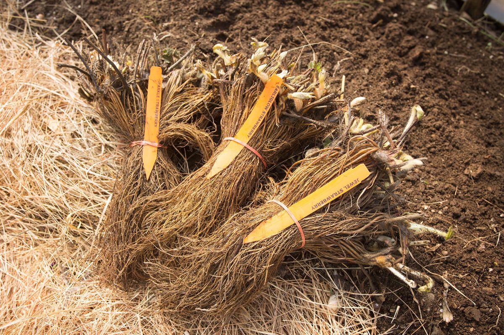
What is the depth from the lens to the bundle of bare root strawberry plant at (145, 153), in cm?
63.2
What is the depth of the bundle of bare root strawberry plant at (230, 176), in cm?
58.8
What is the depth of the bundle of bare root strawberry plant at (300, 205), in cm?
55.9
